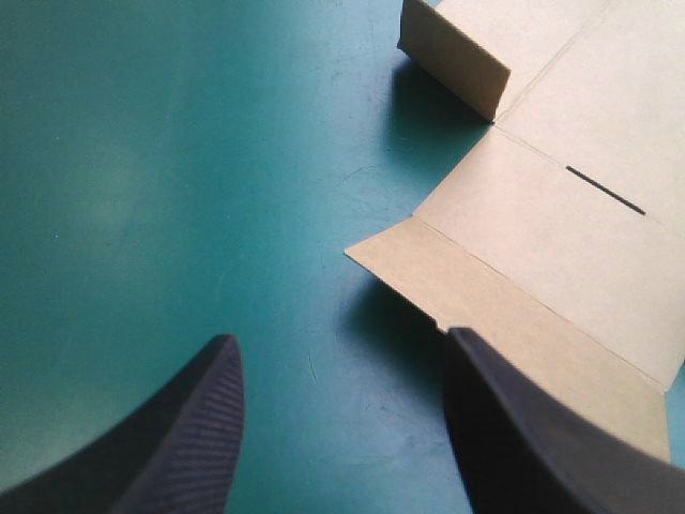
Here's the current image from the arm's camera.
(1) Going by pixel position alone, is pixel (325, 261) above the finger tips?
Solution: yes
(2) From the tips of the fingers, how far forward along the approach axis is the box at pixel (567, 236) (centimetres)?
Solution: 22.7
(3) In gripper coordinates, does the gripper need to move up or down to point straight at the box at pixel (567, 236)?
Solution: down
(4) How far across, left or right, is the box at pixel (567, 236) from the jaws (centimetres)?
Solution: 15.2 right
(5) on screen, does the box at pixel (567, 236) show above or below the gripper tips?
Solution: above
